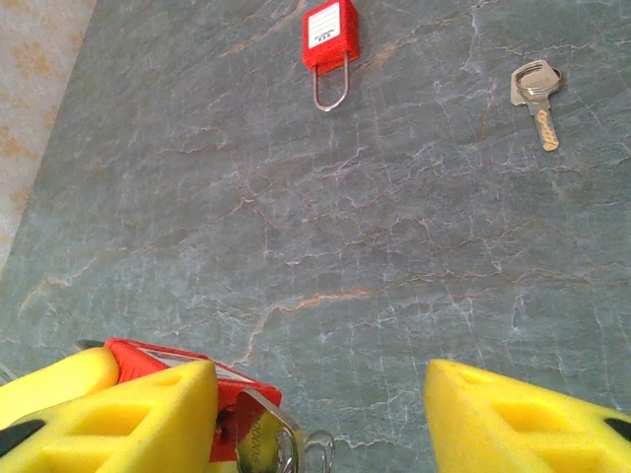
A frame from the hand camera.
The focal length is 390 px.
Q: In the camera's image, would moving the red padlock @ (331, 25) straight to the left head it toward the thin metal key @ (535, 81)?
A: No
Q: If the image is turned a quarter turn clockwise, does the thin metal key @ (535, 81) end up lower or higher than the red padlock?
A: Lower
